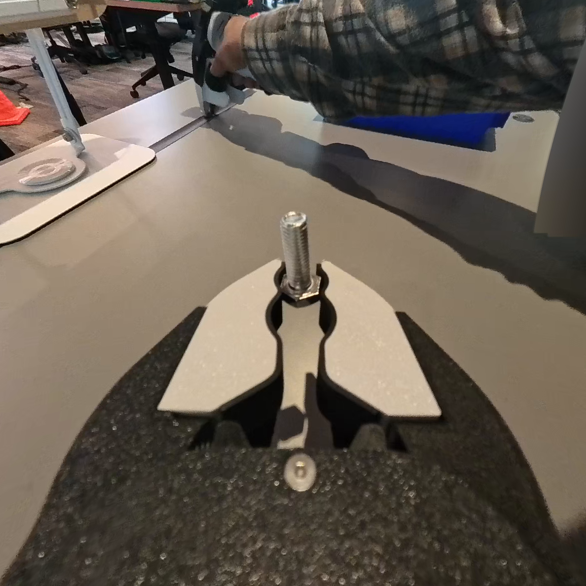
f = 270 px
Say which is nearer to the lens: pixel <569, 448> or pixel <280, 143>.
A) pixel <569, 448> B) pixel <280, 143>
A
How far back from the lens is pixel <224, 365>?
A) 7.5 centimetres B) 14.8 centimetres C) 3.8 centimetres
A
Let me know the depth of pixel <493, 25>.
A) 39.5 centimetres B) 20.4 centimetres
B
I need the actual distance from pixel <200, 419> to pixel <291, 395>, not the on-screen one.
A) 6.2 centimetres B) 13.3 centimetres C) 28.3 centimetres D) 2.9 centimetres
B
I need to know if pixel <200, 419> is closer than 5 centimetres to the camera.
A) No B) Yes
A
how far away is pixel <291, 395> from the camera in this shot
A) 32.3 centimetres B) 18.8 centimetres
B
